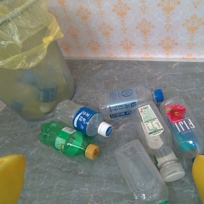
**What's the remaining forward stroke to the green bottle at column 66, row 142? A rough figure will do.**
213 mm

**Vertical misalignment, gripper frame, to the yellow bag at column 14, row 38: how much and which way? A rough figure will do.**
up by 42 mm

**For this image, determine the depth of the blue-labelled bottle at column 82, row 121. A rough figure will do.**
383 mm

**How far do I shift left or right to line up with the red-flower bottle at column 182, row 128? A rough figure will do.**
right by 141 mm

